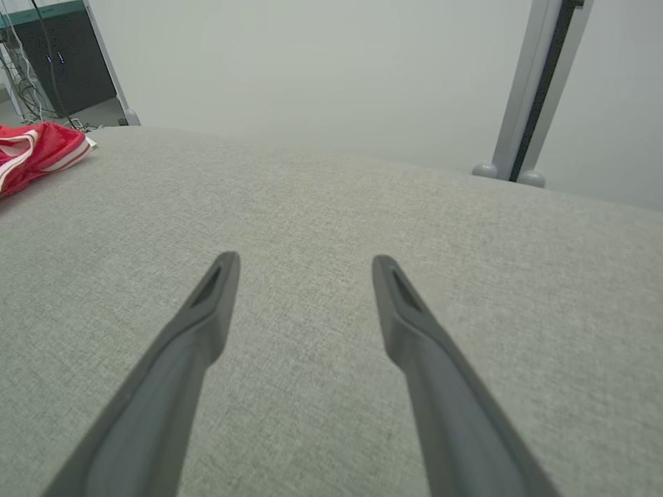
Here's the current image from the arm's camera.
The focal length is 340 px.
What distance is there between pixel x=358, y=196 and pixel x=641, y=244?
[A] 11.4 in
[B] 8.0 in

[B]

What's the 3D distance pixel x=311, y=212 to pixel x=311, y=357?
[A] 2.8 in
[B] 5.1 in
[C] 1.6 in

[B]

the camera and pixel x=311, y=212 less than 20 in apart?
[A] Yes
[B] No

[A]

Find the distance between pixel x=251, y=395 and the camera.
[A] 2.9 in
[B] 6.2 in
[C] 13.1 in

[B]

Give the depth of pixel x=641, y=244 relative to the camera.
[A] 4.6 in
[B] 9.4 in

[B]

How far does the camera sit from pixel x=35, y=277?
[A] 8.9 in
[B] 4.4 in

[A]

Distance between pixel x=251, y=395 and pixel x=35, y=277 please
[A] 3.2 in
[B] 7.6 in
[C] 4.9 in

[B]

